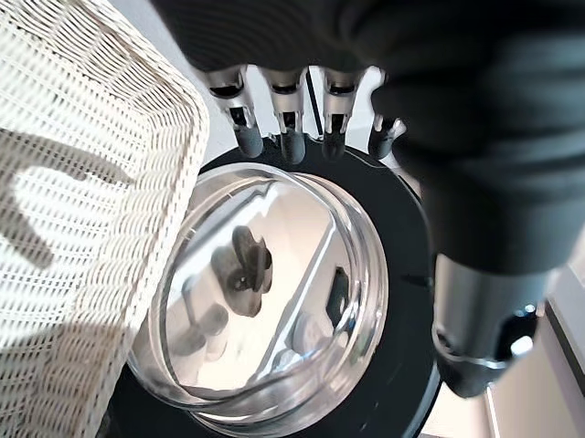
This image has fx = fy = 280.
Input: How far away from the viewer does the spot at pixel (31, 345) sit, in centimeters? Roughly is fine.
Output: ~24 cm.
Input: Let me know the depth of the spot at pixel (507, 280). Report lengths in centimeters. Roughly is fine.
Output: ~6 cm.
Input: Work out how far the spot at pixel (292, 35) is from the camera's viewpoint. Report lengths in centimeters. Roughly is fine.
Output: ~7 cm.
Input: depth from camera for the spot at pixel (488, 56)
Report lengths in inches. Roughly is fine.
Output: ~2 in.
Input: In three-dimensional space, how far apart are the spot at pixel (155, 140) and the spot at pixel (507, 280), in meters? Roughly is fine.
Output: ~0.35 m.
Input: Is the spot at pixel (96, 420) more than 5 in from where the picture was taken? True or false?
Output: True.
